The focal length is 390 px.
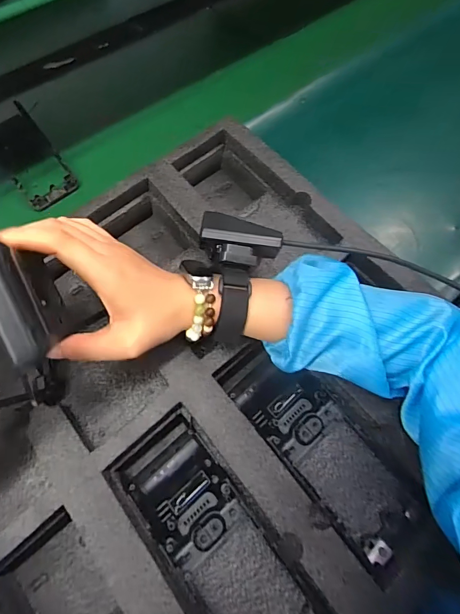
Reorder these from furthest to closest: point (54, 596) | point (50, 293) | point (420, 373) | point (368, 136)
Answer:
point (368, 136) → point (54, 596) → point (420, 373) → point (50, 293)

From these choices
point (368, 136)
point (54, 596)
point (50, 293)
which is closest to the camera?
point (50, 293)

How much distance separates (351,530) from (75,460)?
0.229 m

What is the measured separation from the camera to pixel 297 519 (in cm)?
33.8

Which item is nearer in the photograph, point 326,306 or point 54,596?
point 326,306

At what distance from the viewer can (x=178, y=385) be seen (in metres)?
0.354

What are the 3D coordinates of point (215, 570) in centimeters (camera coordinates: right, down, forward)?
(-1.5, 19.8, 34.2)

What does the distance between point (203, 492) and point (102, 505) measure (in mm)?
84

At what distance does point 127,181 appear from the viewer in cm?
41.2

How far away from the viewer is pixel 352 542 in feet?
1.156

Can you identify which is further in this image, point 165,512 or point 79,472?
point 165,512

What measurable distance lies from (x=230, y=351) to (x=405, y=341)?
0.468 ft

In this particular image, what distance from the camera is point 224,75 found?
0.614m

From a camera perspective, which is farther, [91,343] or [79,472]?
[79,472]

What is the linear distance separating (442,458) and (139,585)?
0.769 feet

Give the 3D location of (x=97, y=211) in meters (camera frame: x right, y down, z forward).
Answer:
(-0.145, -0.106, 0.399)

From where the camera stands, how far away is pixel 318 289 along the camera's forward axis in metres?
0.323

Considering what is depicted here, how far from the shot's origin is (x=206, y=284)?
1.031ft

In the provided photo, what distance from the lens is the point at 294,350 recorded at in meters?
0.326

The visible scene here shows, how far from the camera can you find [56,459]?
33.0 cm

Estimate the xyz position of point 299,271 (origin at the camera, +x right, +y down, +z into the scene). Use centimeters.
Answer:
(5.6, -3.3, 33.4)

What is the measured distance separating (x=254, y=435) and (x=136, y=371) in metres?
0.120

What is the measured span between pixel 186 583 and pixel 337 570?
112 millimetres
